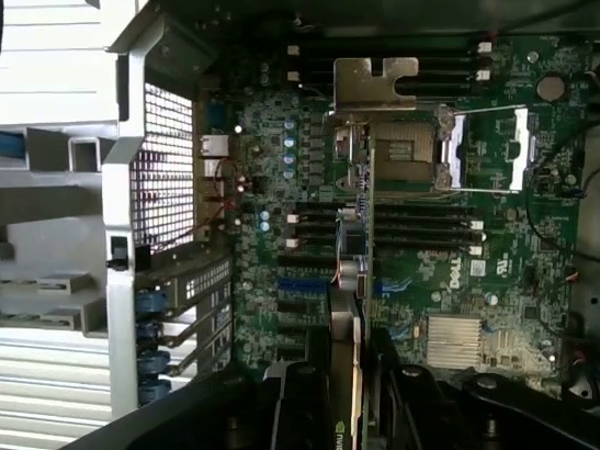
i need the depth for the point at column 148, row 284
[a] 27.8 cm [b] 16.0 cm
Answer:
a
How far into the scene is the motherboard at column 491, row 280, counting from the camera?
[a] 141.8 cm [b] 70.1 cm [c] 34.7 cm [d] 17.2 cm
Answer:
c
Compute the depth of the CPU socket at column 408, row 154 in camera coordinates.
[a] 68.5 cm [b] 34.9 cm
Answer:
b
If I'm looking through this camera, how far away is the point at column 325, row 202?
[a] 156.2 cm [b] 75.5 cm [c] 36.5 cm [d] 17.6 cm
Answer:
c
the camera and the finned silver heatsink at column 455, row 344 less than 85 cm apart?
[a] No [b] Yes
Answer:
b
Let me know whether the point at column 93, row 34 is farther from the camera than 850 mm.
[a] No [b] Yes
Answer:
a
